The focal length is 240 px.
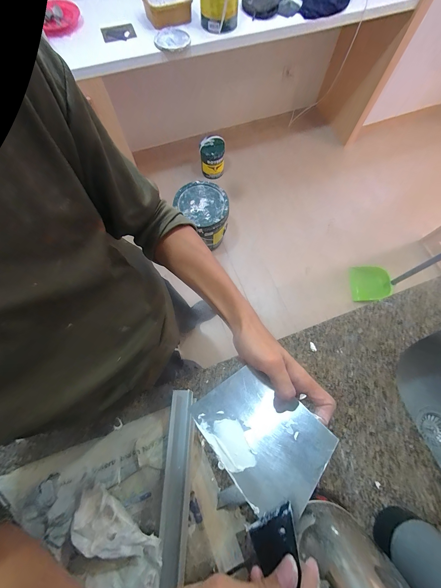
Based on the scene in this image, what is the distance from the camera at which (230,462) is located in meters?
0.243

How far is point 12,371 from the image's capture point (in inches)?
9.05

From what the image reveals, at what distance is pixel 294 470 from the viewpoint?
0.734 feet

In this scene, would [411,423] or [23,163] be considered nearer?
[23,163]

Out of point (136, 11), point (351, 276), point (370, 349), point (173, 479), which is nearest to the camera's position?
point (173, 479)

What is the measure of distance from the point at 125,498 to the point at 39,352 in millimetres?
313

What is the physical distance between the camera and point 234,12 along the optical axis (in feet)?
3.293

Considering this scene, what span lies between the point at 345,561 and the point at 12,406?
1.411 feet

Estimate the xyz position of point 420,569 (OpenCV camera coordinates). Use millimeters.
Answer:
(261, 359, 312)

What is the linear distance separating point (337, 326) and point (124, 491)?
1.657 feet

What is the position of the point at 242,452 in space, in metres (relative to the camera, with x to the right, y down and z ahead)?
(0.023, 0.161, 0.244)

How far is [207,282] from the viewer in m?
0.327

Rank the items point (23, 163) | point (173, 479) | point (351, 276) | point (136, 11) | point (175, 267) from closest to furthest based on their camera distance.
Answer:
1. point (23, 163)
2. point (175, 267)
3. point (173, 479)
4. point (136, 11)
5. point (351, 276)

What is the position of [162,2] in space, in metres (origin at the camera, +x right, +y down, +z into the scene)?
(-0.245, -1.242, 1.019)

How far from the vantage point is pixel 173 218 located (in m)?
0.356

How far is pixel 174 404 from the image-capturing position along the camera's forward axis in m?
0.435

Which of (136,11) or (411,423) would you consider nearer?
(411,423)

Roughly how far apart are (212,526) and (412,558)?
282 mm

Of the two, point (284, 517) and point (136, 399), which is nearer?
point (284, 517)

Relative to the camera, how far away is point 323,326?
1.725 feet

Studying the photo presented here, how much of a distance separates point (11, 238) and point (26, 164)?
2.40 inches

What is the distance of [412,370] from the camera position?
67.3cm

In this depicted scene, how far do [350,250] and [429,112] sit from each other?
1227 millimetres
